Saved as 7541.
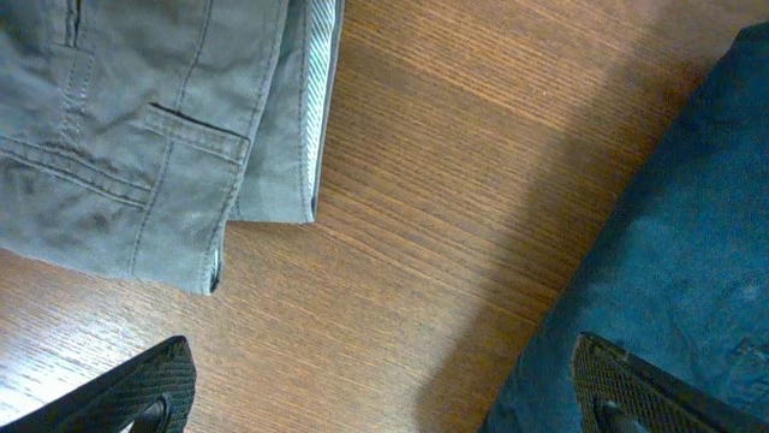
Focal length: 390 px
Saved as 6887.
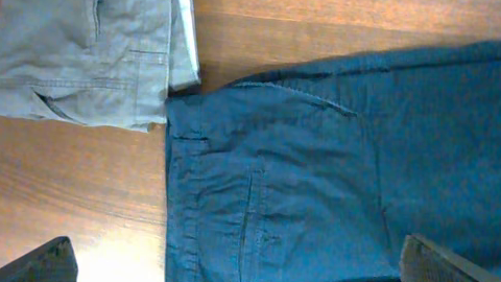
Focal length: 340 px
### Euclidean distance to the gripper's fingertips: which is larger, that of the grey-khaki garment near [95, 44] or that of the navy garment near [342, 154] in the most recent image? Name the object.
The grey-khaki garment

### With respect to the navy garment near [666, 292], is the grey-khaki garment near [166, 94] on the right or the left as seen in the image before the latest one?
Left

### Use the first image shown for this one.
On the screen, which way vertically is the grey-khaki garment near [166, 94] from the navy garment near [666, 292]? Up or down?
Up

